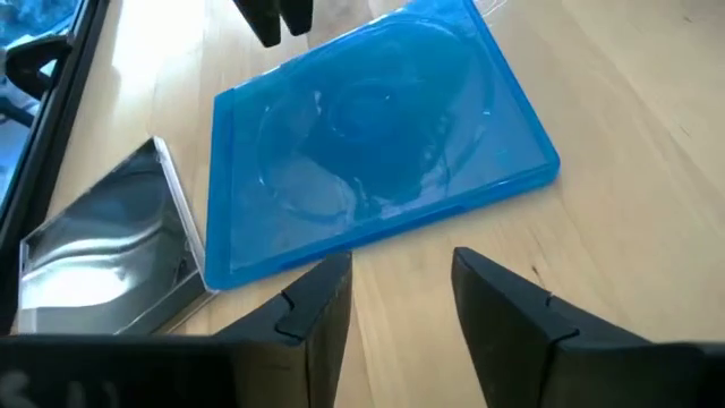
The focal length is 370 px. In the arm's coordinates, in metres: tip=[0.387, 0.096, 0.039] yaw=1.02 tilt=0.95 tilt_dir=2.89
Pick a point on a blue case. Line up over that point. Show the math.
Blue case: at (368, 147)
Spot straight below the gripper: (434, 310)
Gap right in the picture ~ -0.025 m
Gap up in the picture ~ 0.085 m
Picture right, in the arm's axes = (cos(yaw), sin(yaw)) = (cos(1.02), sin(1.02)) = (0.523, 0.852)
Picture up, in the arm's axes = (-sin(yaw), cos(yaw)) = (-0.852, 0.523)
Move = gap right * picture right + gap up * picture up = -0.025 * (0.523, 0.852) + 0.085 * (-0.852, 0.523) = (-0.085, 0.023) m
Target = tip + move = (0.387, 0.096) + (-0.085, 0.023) = (0.302, 0.119) m
Length of the move = sqrt((-0.085)**2 + 0.023**2) = 0.088 m
Already lined up (within 0.02 m)? 0.088 >= 0.02, so no
